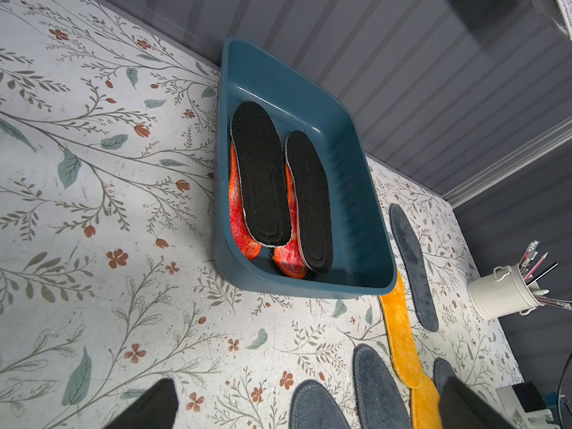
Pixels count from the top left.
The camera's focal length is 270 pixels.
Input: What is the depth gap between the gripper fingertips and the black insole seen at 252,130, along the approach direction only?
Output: Around 13.4 inches forward.
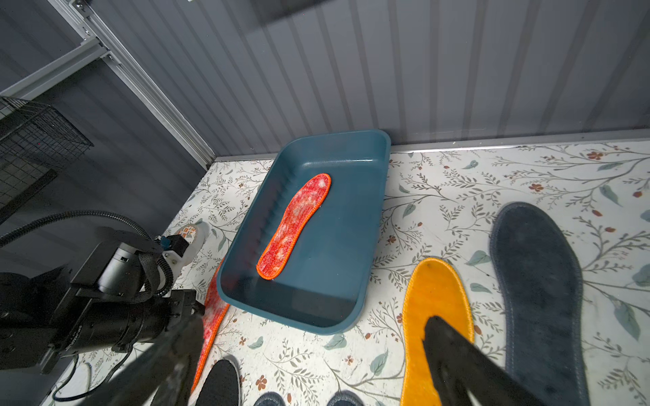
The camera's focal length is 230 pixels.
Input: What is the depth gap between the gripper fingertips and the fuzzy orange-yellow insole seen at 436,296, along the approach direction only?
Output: Around 6.2 inches forward.
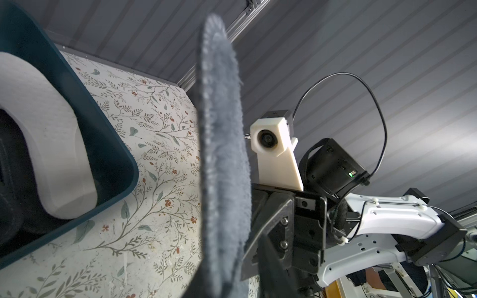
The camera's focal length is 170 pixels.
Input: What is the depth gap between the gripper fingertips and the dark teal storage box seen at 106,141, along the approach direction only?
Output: Around 7.2 inches forward.
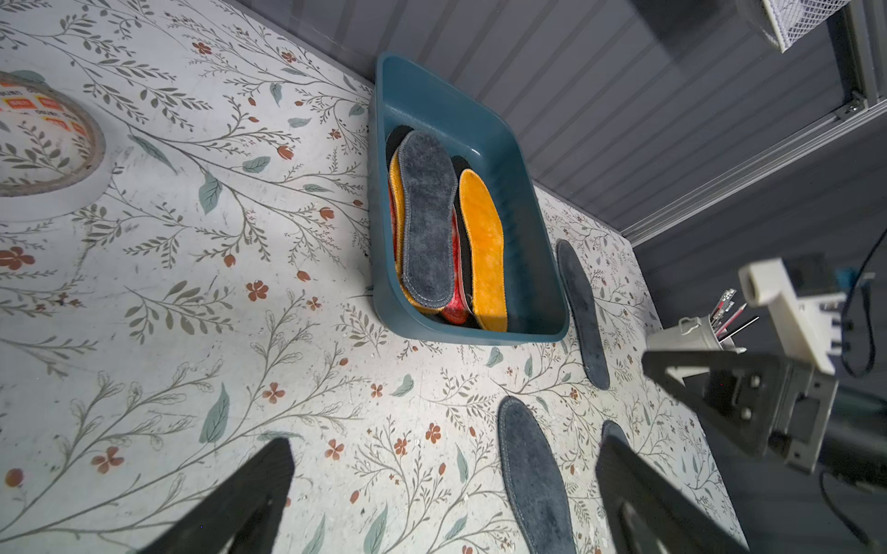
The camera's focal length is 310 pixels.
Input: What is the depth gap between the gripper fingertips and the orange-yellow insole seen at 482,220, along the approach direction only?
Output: Around 13.4 inches forward.
